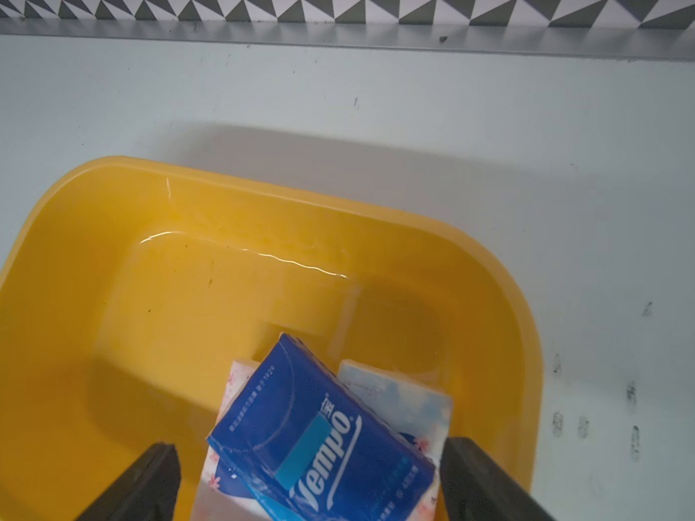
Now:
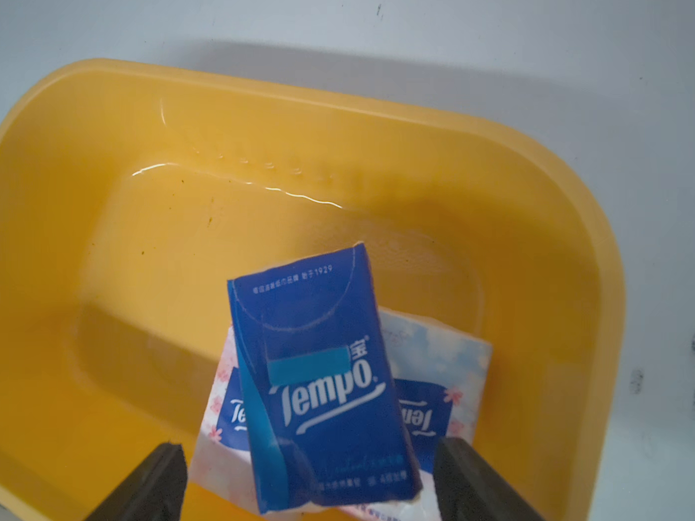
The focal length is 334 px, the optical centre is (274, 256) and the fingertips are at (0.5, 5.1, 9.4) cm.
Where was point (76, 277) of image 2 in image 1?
[89, 334]
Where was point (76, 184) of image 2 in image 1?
[92, 253]
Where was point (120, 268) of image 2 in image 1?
[128, 325]
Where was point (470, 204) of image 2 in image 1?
[427, 275]
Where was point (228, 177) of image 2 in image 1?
[226, 243]
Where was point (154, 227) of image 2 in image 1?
[160, 287]
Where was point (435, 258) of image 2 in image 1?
[406, 316]
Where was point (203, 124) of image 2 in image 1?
[205, 205]
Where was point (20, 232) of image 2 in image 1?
[41, 297]
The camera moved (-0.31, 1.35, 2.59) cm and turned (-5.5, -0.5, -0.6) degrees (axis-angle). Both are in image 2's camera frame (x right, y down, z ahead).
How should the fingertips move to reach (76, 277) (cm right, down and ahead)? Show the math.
Match in image 1: (89, 334)
Lens distortion: small, but non-square pixels can throw off triangulation
Depth ≈ 20.4 cm
Right of the camera = (x - centre x) × depth / focal length = (76 - 274) × 20.4 / 334 = -12.1 cm
Down from the camera = (y - centre y) × depth / focal length = (277 - 256) × 20.4 / 334 = 1.3 cm
Offset = (right, down, depth) - fingertips = (-12.1, 1.3, 20.4) - (0.5, 5.1, 9.4) = (-12.6, -3.8, 11.0) cm
Would closing now pinch that exact spot? no
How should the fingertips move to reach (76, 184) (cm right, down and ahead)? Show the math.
Match in image 1: (92, 253)
Lens distortion: small, but non-square pixels can throw off triangulation
Depth ≈ 18.9 cm
Right of the camera ≈ -11.2 cm
Down from the camera ≈ -3.8 cm
Offset = (right, down, depth) - fingertips = (-11.2, -3.8, 18.9) - (0.5, 5.1, 9.4) = (-11.7, -8.9, 9.5) cm
Would closing now pinch that exact spot? no
